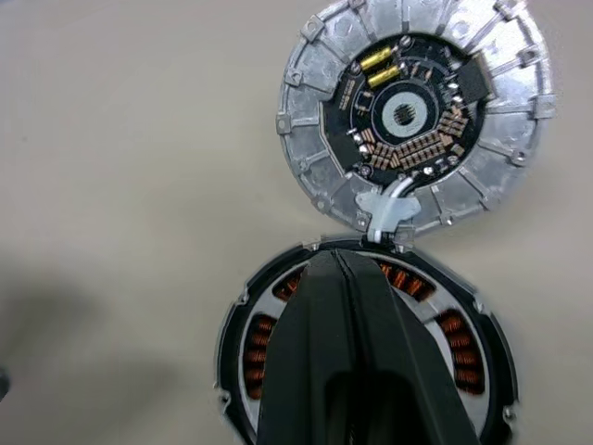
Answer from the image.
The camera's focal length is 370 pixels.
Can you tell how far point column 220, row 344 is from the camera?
121 mm
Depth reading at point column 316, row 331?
63 mm
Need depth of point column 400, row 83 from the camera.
128 mm
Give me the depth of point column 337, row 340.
61 mm
